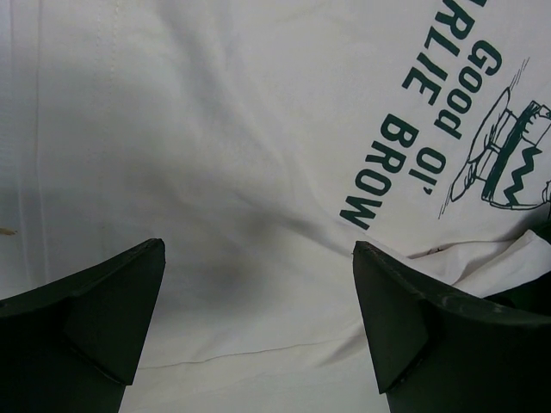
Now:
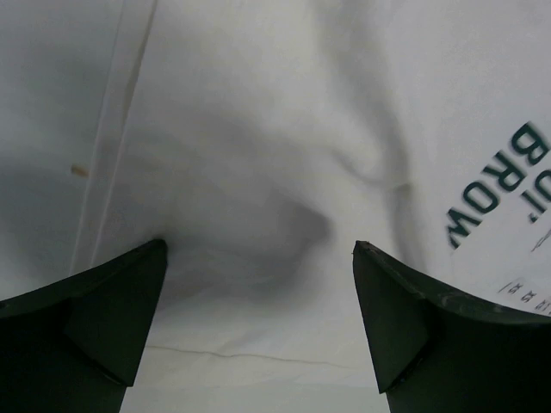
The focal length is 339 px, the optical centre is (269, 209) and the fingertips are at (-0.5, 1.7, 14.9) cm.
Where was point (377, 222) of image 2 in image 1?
[291, 221]
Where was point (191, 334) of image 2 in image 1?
[161, 349]
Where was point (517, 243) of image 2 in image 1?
[423, 214]
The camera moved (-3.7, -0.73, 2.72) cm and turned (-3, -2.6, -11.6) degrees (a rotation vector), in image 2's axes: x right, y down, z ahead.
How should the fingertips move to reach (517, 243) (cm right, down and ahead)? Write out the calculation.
In image 1: (423, 214)
Lens distortion: small
With the camera's turn undone = (423, 214) rotated by (3, 2.6, 11.6) degrees = (439, 229)
Disparity in x = 439 - 517 = -78 px
Pixels from centre = 439 - 269 = 170 px
Depth = (focal length × move right - pixels from centre × move ahead) / disparity = (339 × (-3.7) - 170 × 2.72) / (-78) = (-1254.3 - 462.4) / (-78) = -1716.7 / (-78) = 22.0 cm
Right of the camera ≈ 16.4 cm
Down from the camera ≈ 2.2 cm
Offset = (right, down, depth) - fingertips = (16.4, 2.2, 22.0) - (-0.5, 1.7, 14.9) = (16.9, 0.5, 7.1) cm
Between the fingers? no
